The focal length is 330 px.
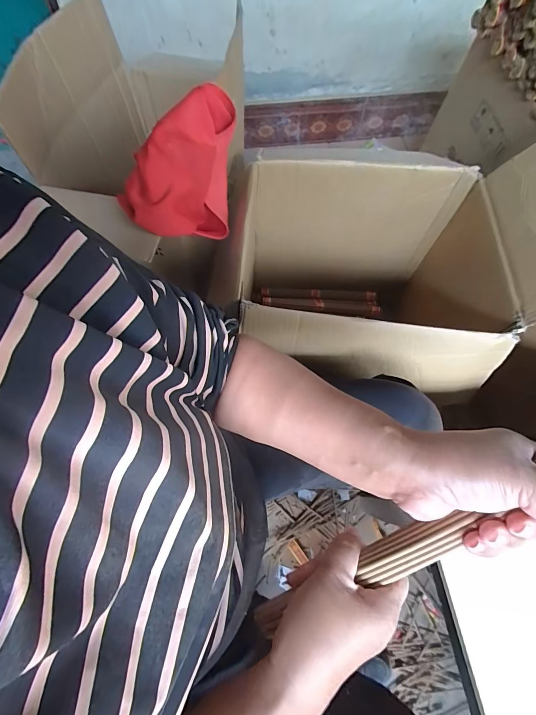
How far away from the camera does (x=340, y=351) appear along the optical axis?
52.3cm

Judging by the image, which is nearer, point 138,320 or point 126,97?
point 138,320

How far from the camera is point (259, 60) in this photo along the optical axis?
39.65 inches

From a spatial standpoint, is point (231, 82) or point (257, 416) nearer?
point (257, 416)

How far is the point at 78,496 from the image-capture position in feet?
0.493

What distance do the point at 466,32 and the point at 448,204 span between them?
2.528 feet

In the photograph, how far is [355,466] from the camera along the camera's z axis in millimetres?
241

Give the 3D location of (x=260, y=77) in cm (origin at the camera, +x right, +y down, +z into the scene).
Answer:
(-2.7, -85.6, 104.8)

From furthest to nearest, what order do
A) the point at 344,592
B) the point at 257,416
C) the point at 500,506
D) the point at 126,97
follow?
the point at 126,97 → the point at 257,416 → the point at 344,592 → the point at 500,506

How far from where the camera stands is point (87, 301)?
172 mm

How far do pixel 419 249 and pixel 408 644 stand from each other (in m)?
0.839

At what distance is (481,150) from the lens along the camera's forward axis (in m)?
0.832

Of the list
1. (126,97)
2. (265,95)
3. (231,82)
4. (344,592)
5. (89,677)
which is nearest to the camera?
(89,677)

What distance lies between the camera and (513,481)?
0.639ft

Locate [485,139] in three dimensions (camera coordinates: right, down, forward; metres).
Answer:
(0.503, -0.505, 0.814)

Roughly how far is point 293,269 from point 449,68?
87.6cm

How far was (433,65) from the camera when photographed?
1.097m

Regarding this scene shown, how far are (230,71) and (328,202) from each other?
31.8cm

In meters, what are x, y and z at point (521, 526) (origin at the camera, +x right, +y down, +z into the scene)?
(0.149, 0.100, 0.202)

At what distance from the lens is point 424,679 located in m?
0.649

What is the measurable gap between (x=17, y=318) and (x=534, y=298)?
2.027 feet

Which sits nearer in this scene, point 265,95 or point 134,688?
point 134,688

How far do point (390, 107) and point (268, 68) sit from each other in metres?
0.440
